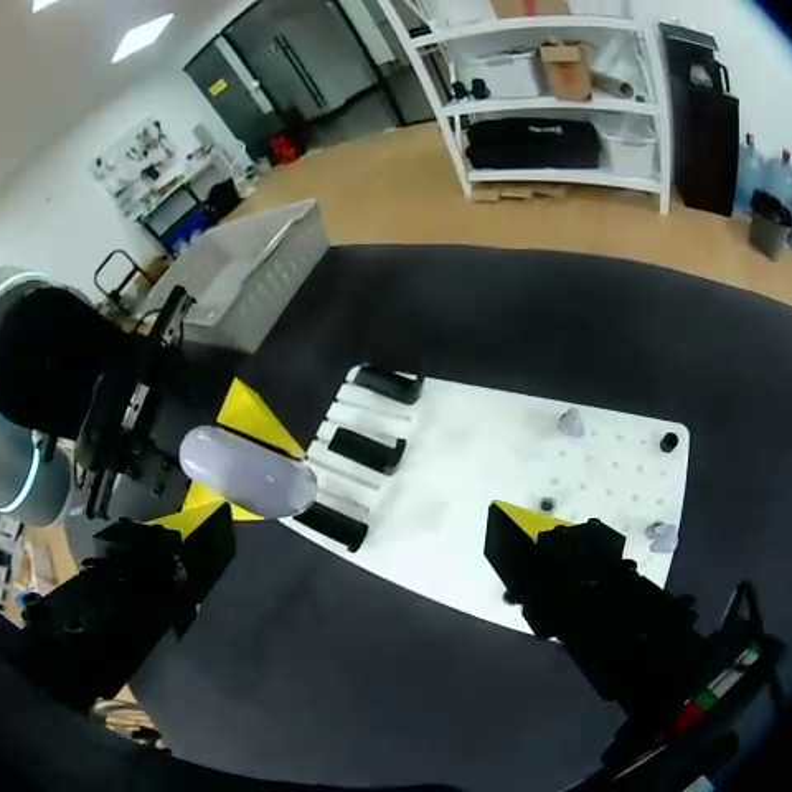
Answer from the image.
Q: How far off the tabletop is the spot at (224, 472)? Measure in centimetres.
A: 15.9
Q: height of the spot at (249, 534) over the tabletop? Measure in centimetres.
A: 0.0
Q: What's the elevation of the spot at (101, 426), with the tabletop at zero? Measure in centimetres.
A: 18.2
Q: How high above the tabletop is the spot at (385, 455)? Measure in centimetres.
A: 2.2
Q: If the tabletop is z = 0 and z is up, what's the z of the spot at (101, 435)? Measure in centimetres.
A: 18.0
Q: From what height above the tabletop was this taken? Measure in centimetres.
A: 24.1
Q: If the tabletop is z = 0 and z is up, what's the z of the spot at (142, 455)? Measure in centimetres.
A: 15.7
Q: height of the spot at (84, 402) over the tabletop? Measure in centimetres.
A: 19.3
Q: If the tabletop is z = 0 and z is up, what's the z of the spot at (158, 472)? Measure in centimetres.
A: 14.9
